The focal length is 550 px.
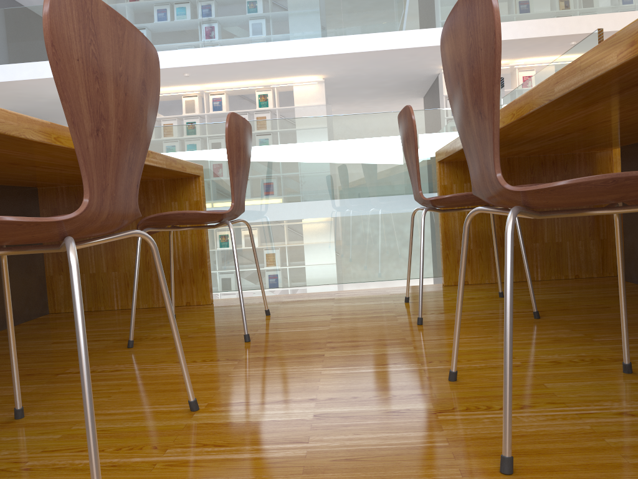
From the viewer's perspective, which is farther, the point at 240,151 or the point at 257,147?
the point at 257,147

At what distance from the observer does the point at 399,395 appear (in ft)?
3.63

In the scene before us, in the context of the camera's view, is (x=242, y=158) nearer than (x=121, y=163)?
No

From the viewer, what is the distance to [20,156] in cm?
134

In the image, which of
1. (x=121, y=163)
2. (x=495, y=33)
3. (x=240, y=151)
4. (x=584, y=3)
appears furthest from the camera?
(x=584, y=3)

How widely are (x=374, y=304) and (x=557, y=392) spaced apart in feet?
3.62

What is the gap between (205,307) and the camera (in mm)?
2344

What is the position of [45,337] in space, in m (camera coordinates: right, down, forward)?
(-0.95, 0.34, 1.92)

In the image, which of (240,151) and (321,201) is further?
(321,201)

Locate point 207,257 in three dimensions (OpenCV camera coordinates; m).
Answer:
(-0.48, 0.08, 2.39)

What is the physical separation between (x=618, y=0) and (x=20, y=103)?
864cm

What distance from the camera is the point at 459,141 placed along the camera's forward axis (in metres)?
1.95

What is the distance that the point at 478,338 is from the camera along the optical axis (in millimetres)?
1517

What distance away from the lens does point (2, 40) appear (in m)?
7.37

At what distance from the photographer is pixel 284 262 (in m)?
2.53

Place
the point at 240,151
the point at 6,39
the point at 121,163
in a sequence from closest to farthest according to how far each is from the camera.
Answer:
the point at 121,163 → the point at 240,151 → the point at 6,39

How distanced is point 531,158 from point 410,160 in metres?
0.87

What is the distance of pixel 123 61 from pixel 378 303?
152 cm

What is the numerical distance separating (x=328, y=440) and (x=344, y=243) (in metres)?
1.65

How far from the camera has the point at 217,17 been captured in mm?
7187

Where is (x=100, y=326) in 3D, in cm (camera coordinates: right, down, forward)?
(-81, 32, 206)

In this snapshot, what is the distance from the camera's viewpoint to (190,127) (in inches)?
97.8

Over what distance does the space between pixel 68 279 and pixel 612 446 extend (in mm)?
2223
